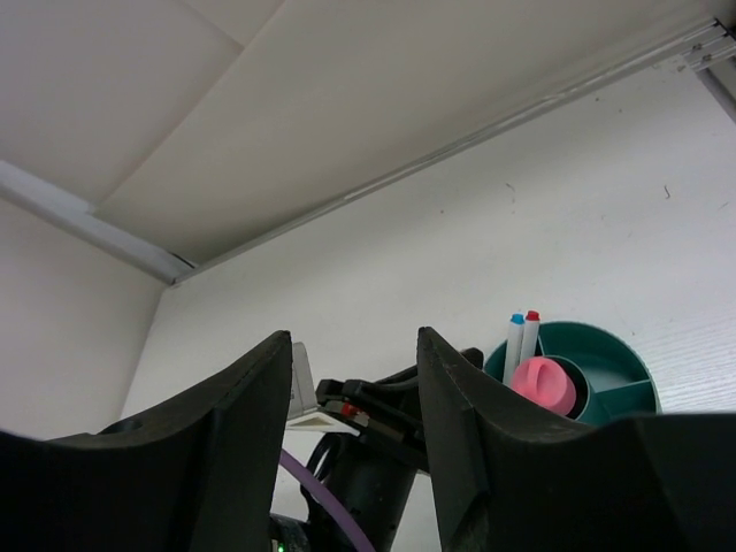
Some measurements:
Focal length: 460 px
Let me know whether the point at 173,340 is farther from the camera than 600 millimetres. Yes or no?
Yes.
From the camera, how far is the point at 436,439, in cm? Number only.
10.7
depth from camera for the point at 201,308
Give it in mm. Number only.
944
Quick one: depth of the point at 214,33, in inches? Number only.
24.7
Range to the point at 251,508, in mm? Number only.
98
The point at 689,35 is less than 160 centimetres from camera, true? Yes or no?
Yes.
